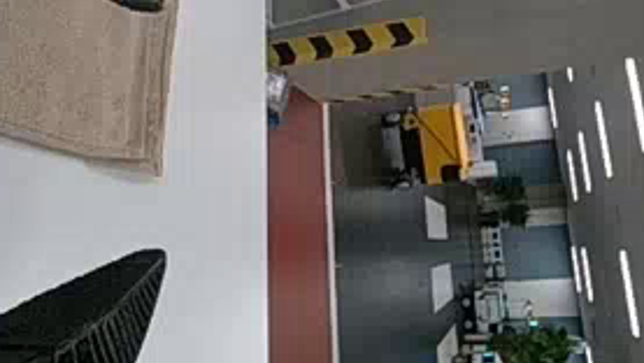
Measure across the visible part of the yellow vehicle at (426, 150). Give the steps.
Actual span ≈ 72.4 cm
Endpoints: (420, 108), (432, 184)
Apparent span = √((432 − 420)² + (184 − 108)²) = 77 px
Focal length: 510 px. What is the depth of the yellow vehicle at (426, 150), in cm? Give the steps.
Depth = focal length × actual span ÷ apparent span = 510 × 72.4 ÷ 77 = 479.5 cm
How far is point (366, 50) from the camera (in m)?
2.325
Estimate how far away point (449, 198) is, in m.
8.922
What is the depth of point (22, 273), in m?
0.284
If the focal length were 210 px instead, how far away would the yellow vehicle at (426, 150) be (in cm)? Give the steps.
Depth = focal length × actual span ÷ apparent span = 210 × 72.4 ÷ 77 = 197.5 cm
